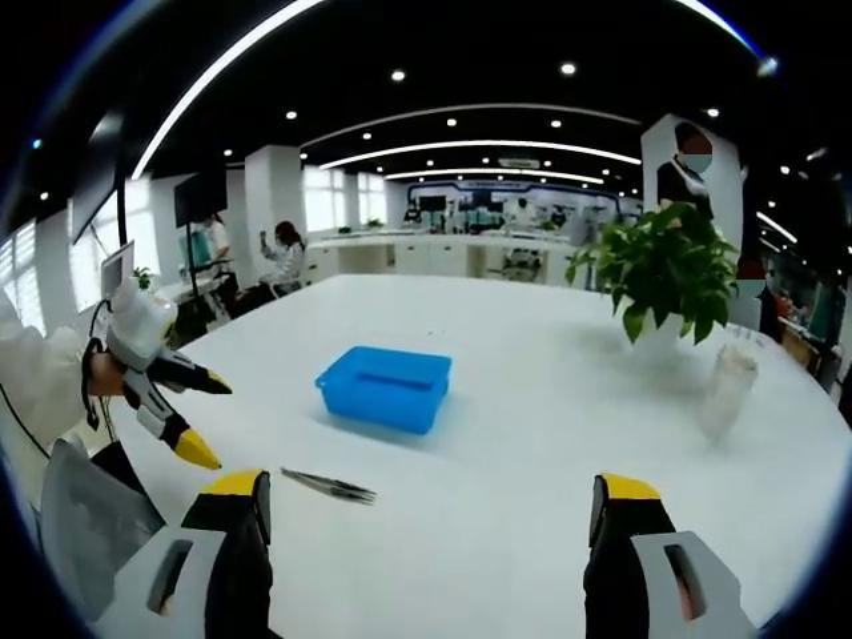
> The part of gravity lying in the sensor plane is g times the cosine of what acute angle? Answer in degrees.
21
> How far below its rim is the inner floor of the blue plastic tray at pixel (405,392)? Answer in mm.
49
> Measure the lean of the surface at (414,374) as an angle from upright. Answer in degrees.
12
